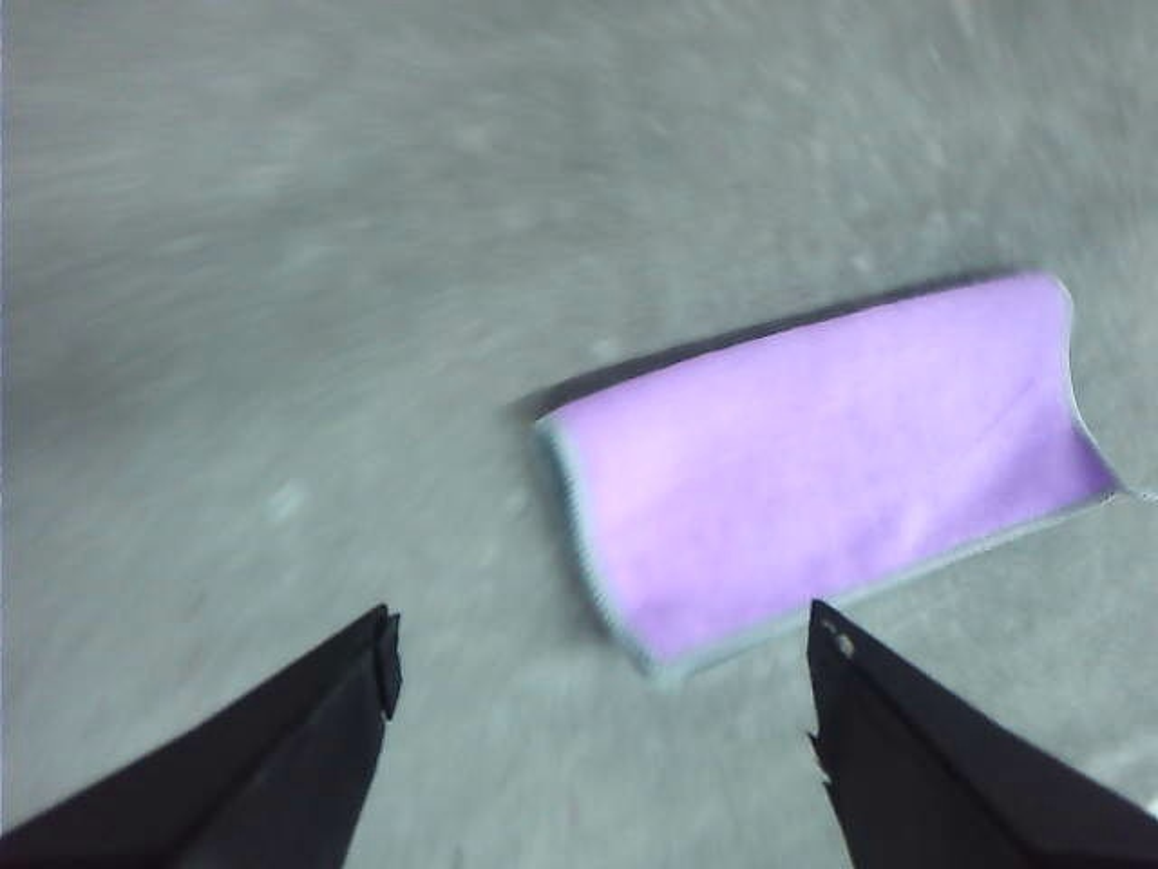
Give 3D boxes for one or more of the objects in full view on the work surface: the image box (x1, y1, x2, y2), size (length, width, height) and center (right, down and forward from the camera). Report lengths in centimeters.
folded purple cloth: [539, 273, 1120, 672]; [26.0, 11.1, 2.5]; [11.6, 0.7, 33.6] cm

